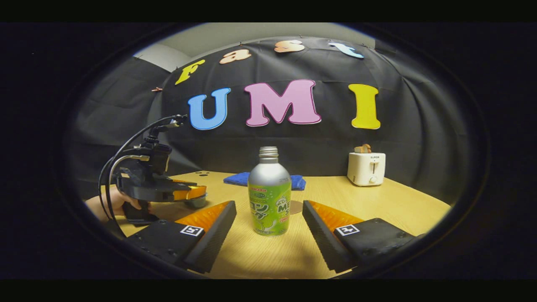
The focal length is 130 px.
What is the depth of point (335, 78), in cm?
50.0
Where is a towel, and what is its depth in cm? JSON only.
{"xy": [238, 179], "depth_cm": 59.6}
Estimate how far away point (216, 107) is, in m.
0.652
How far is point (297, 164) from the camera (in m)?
0.665
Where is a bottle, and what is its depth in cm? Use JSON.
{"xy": [269, 197], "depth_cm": 18.1}
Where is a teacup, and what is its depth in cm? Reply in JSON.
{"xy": [195, 202], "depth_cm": 28.5}
